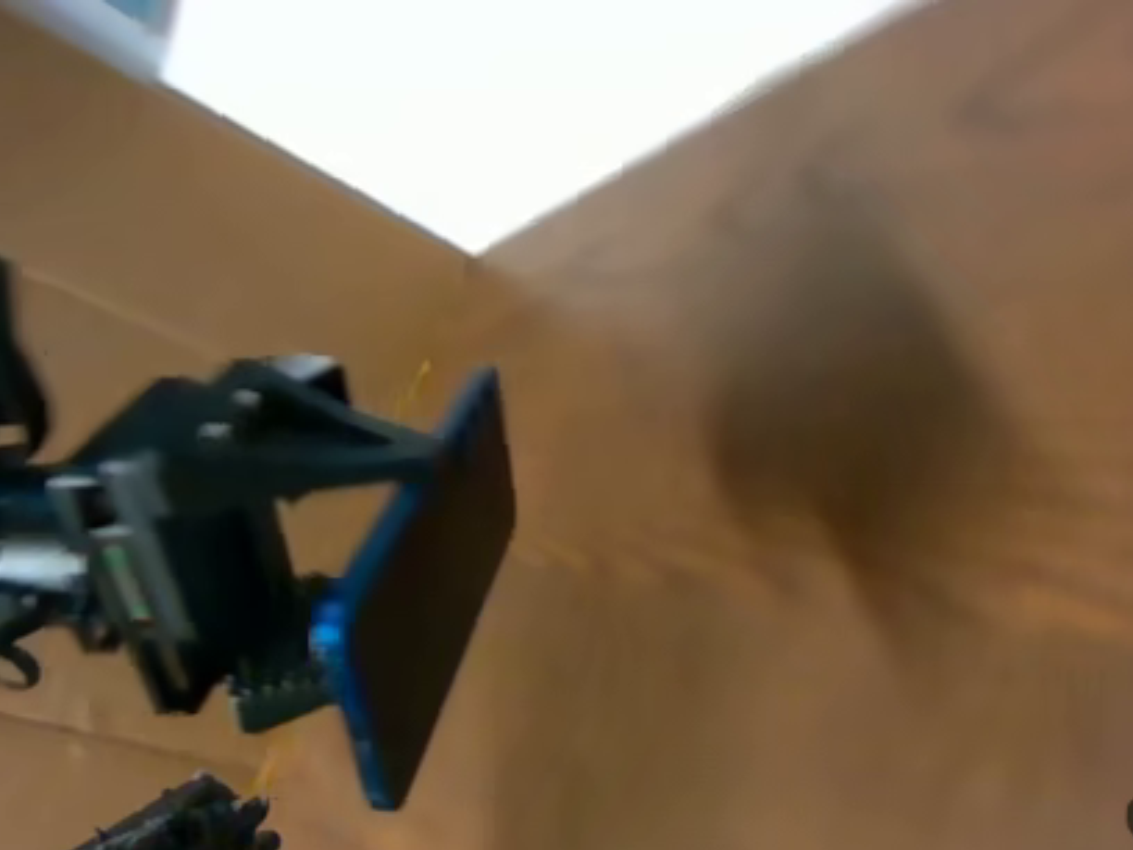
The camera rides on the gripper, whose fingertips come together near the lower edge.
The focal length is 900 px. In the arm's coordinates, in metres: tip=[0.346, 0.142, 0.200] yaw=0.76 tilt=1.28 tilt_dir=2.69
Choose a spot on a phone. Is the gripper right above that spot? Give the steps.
Phone: pixel (431, 626)
Where the gripper would land: below the picture
Error right in the picture: about -0.158 m
Error up in the picture: about 0.113 m
Picture right, in the arm's axes = (cos(yaw), sin(yaw)) = (cos(0.76), sin(0.76)) = (0.725, 0.689)
Picture up, in the arm's axes = (-sin(yaw), cos(yaw)) = (-0.689, 0.725)
Move = error right * picture right + error up * picture up = -0.158 * (0.725, 0.689) + 0.113 * (-0.689, 0.725) = (-0.192, -0.027) m
New position = tip + move = (0.346, 0.142) + (-0.192, -0.027) = (0.154, 0.115) m
Distance to move = sqrt((-0.192)^2 + (-0.027)^2) = 0.194 m
Lined up (within 0.02 m)? 0.194 >= 0.02, so no
